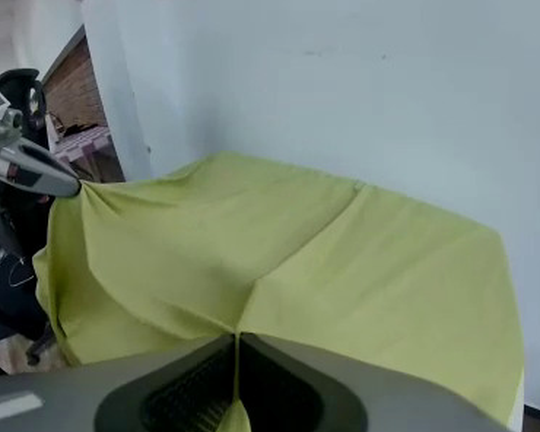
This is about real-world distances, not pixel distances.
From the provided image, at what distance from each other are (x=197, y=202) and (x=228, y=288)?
242mm

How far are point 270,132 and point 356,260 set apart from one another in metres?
0.503

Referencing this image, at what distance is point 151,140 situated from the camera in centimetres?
80.7

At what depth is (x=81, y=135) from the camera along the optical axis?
1.308m

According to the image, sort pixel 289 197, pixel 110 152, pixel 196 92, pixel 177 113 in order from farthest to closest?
pixel 110 152 > pixel 177 113 > pixel 196 92 > pixel 289 197

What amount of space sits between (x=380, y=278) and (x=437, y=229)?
0.670ft

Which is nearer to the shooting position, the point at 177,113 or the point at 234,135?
the point at 234,135

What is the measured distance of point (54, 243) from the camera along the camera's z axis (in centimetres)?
19.5

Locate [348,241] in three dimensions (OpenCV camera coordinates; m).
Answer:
(0.133, 0.042, 0.368)

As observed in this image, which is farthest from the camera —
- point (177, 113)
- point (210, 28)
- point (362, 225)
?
point (177, 113)

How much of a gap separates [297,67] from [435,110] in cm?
35.4

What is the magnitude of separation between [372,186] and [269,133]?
0.355 metres

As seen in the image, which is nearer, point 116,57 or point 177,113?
point 116,57

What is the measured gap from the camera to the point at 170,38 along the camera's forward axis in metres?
0.683

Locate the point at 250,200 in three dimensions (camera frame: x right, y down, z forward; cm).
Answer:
(-4.1, -3.3, 46.5)

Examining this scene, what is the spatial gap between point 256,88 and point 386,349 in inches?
27.85

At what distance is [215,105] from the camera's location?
0.753 metres

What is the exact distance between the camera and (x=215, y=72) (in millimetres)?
673

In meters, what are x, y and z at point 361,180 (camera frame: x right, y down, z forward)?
(0.251, -0.099, 0.591)

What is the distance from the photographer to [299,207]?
17.59 inches

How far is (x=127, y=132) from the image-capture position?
83.2 centimetres

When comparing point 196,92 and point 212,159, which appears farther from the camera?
point 196,92

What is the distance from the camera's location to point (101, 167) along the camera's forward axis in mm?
1961
